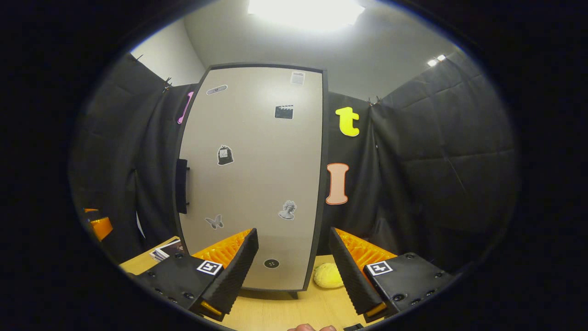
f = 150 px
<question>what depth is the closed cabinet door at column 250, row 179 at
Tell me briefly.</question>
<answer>From the lens, the closed cabinet door at column 250, row 179 is about 31.9 centimeters away.</answer>
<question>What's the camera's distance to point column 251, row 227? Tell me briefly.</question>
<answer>Point column 251, row 227 sits 32.0 centimeters from the camera.</answer>
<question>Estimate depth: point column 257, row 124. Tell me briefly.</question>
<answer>Point column 257, row 124 lies at roughly 31.9 centimeters from the camera.</answer>
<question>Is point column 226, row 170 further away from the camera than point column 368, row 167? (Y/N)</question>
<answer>N</answer>
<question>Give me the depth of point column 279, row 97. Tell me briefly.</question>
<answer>The distance between the lens and point column 279, row 97 is 32.5 centimeters.</answer>
